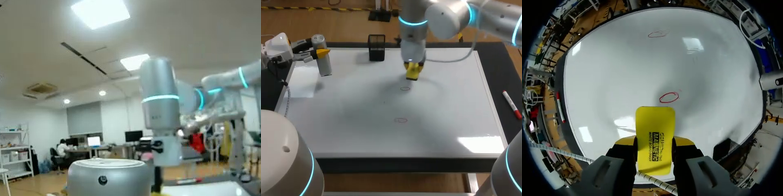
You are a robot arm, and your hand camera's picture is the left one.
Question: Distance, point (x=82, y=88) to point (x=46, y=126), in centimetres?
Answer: 208.8

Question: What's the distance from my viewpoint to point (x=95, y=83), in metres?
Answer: 4.401

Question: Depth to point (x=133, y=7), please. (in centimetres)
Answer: 193.4

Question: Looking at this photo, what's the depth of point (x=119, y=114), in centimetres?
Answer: 557.6

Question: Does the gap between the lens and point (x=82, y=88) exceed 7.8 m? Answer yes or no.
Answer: No

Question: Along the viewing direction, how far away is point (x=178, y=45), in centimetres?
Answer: 298.7

